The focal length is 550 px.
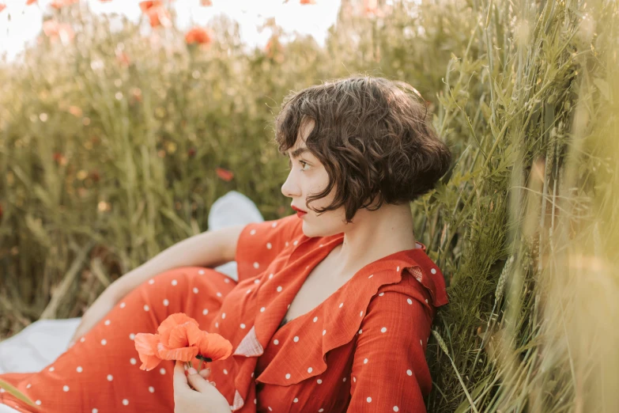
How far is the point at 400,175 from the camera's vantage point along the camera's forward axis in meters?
1.00

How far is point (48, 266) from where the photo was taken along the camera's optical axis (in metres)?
2.30

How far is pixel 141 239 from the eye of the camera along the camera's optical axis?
6.91ft

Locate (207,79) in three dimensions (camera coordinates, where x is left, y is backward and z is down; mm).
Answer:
(419, -2248, -521)

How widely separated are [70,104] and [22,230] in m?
0.57

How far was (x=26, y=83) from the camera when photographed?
230cm

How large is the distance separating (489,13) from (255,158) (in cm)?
137

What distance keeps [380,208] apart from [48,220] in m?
1.78

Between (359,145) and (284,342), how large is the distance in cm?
40

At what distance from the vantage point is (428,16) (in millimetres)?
1678

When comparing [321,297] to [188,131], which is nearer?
[321,297]

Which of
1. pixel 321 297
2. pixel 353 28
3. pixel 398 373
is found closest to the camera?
pixel 398 373

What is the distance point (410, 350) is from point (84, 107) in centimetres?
183

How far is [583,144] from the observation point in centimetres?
82

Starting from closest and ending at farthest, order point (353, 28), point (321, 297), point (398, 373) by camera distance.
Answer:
point (398, 373), point (321, 297), point (353, 28)

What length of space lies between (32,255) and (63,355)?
4.05 ft

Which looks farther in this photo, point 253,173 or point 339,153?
point 253,173

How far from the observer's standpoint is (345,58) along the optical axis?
2004 mm

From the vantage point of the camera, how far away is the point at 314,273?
118 cm

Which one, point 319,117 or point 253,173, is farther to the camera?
point 253,173

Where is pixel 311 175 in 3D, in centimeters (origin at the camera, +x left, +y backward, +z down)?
(0, -101, -6)

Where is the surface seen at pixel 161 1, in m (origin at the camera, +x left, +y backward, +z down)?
(0.59, -2.17, -0.81)

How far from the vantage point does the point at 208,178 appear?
2242mm
